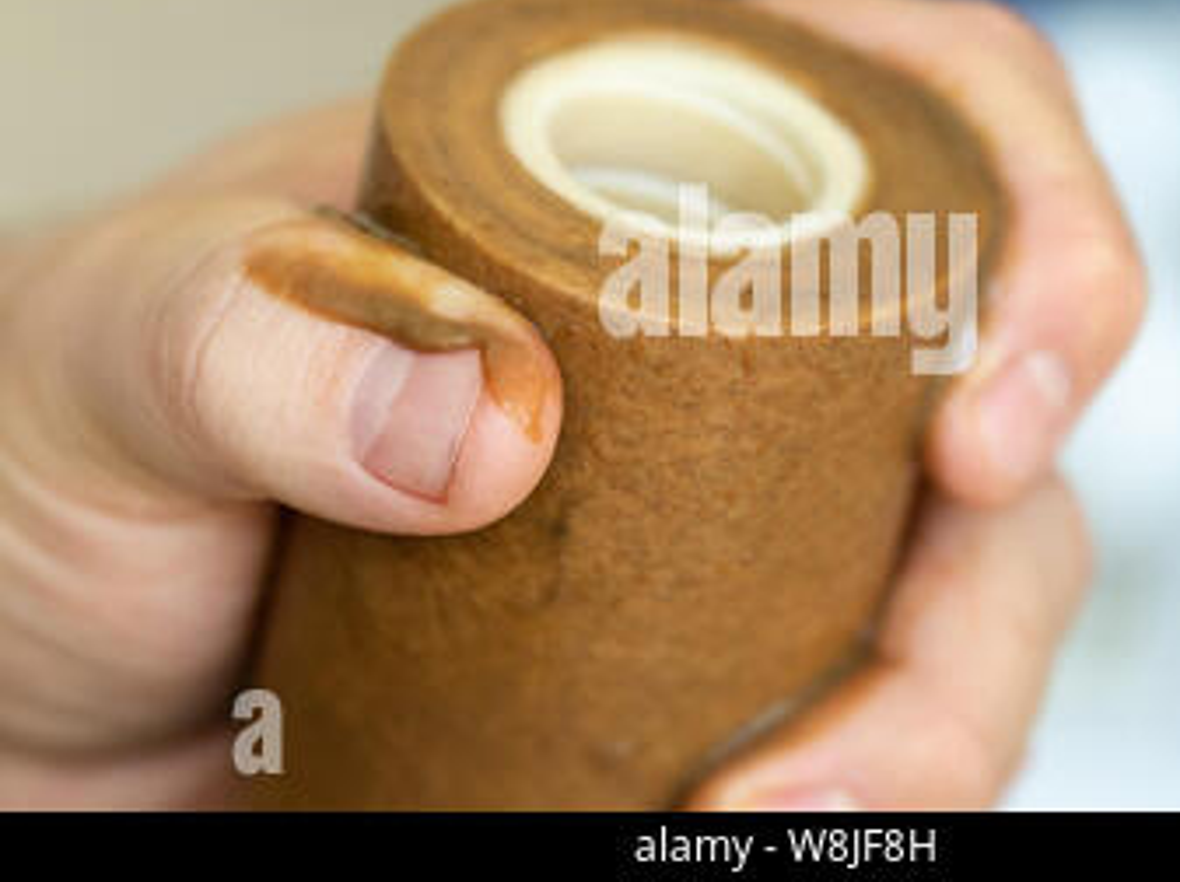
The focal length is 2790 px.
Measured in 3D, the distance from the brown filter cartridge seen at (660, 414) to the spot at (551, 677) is 3.3cm.
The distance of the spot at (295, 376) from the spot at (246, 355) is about 0.7cm.
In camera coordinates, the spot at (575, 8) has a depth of 28.8cm.
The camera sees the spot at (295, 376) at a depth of 26.9cm.
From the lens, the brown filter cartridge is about 25.6cm away.
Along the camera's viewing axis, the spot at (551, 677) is 27.3cm out.
